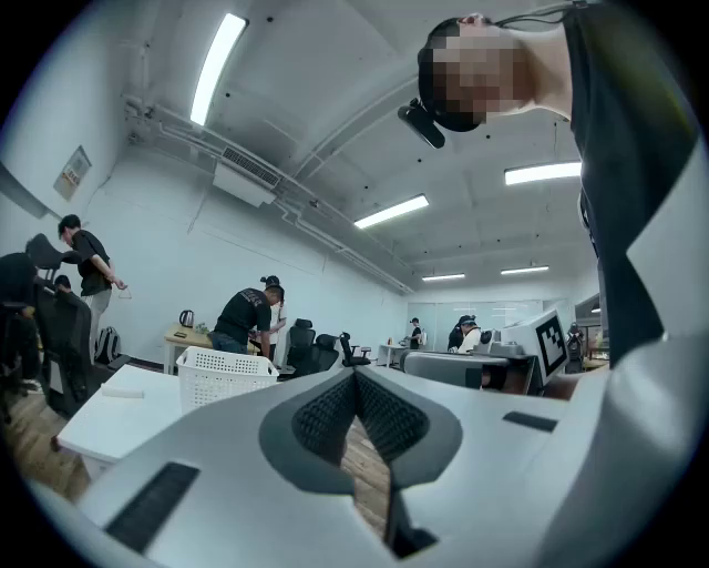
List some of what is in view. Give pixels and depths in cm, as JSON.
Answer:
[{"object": "basket", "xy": [227, 378], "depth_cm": 43.6}]

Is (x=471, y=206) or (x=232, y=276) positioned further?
(x=471, y=206)

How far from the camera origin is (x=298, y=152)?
83.62 inches

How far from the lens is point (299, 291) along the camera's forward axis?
3346 mm

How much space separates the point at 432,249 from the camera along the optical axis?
4902 mm

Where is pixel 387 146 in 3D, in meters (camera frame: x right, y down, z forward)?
(0.506, -2.062, 2.098)

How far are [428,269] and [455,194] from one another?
341.8 cm

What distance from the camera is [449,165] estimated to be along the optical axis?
2.183 m

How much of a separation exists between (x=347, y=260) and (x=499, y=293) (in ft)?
15.486

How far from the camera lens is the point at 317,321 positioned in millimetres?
3580

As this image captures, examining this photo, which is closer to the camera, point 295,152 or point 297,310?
point 295,152

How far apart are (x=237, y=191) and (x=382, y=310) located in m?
4.903

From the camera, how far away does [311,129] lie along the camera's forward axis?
1717mm

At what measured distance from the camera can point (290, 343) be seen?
303.9 centimetres

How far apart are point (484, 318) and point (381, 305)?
326.6cm

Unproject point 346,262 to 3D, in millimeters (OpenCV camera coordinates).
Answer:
(-197, -556, 4397)

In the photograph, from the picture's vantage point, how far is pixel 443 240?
14.213 ft

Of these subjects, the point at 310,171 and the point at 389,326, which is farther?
the point at 389,326
